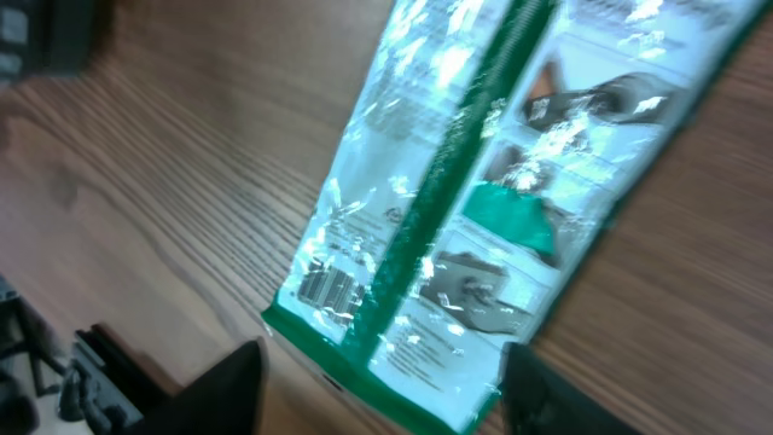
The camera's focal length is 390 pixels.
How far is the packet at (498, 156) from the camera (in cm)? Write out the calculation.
Actual size ≈ 12.8 cm
Opposite edges: (371, 69), (603, 228)
Apparent size = √((603 − 371)² + (228 − 69)²) = 281 px
Depth = focal length × actual size ÷ apparent size = 390 × 12.8 ÷ 281 = 17.8 cm
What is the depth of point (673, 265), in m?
0.161
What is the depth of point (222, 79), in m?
0.256
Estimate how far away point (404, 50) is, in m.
0.185
